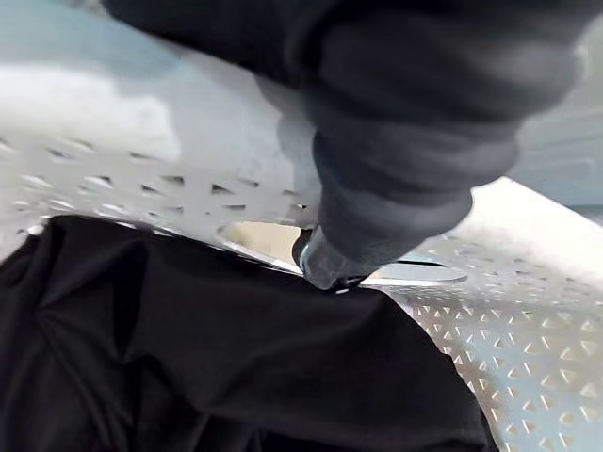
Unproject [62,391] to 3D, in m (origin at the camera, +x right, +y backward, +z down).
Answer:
(-0.108, -0.125, 0.069)

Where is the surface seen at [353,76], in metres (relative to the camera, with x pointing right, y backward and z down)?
(0.007, -0.045, -0.025)

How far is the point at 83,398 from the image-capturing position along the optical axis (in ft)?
0.41

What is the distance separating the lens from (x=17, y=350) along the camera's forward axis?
115 mm

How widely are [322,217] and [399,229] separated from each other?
2.3cm

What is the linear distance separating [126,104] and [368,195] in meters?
0.06

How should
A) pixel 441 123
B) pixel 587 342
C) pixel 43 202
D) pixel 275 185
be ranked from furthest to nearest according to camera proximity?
1. pixel 587 342
2. pixel 43 202
3. pixel 275 185
4. pixel 441 123

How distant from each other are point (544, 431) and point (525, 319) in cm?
6.8

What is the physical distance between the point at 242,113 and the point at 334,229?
1.52 inches

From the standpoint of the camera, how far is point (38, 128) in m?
0.06

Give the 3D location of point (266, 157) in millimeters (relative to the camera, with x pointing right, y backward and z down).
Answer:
(-10, -68, -18)

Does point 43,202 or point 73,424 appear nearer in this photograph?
point 43,202

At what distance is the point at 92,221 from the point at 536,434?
27.3 cm

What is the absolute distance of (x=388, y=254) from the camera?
0.272 ft

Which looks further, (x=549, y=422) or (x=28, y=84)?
(x=549, y=422)

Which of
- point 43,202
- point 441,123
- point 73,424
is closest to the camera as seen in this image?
point 441,123

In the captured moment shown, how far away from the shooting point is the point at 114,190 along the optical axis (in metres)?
0.09

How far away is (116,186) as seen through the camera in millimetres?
87

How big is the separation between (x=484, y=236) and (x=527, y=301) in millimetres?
109

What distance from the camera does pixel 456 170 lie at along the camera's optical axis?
5.4cm

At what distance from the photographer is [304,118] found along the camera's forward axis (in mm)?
60

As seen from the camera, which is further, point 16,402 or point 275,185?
point 16,402

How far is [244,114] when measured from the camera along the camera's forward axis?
0.06m
